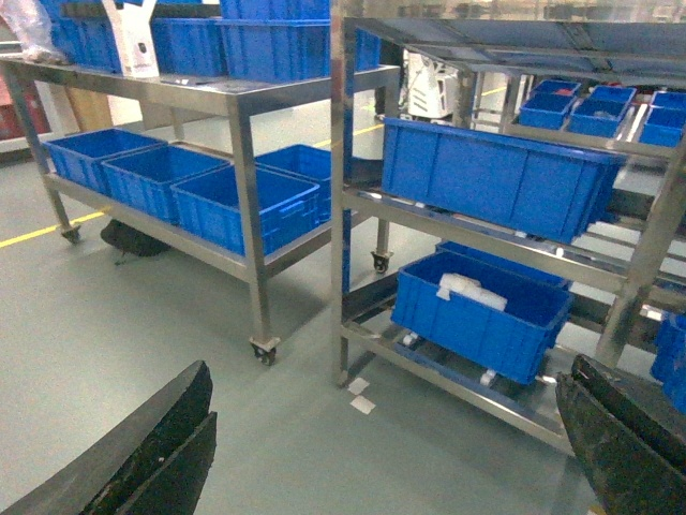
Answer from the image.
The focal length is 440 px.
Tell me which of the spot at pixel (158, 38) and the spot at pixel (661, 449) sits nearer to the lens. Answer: the spot at pixel (661, 449)
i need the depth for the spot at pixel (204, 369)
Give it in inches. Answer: about 3.7 inches
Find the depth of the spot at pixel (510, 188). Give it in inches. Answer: about 33.9 inches
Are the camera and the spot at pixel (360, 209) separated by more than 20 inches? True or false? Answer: true
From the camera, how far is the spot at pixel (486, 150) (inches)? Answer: about 34.4 inches
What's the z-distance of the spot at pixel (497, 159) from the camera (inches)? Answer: about 34.0 inches
